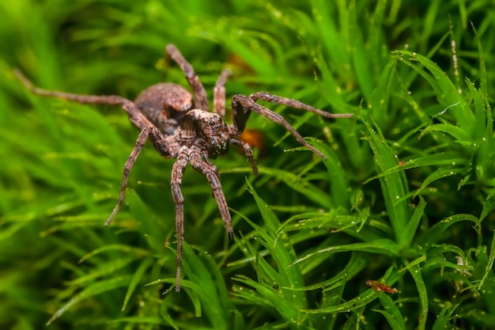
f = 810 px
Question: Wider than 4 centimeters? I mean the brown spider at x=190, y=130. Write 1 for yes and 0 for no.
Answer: 0

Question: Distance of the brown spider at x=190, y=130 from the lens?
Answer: Roughly 2.3 inches.

